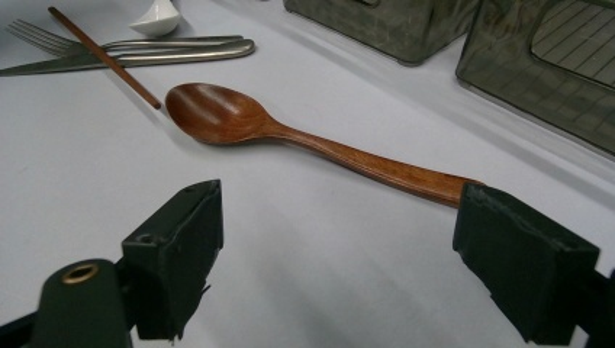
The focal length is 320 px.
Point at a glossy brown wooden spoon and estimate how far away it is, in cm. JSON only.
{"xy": [213, 112], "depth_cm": 18.1}
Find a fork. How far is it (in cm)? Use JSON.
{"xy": [54, 44], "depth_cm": 27.0}
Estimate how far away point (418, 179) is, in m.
0.15
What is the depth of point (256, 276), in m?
0.14
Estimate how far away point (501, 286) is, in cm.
7.6
